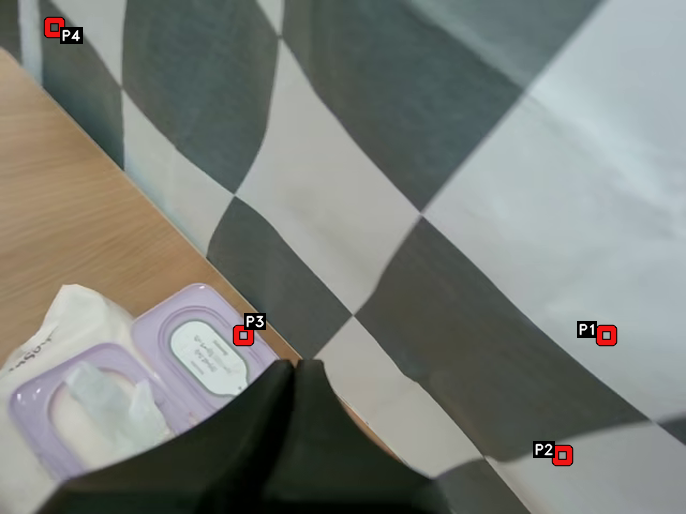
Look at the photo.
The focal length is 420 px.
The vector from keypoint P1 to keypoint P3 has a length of 23 cm.
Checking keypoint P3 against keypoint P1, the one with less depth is keypoint P1.
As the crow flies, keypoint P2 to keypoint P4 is 59 cm.
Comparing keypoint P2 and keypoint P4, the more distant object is keypoint P4.
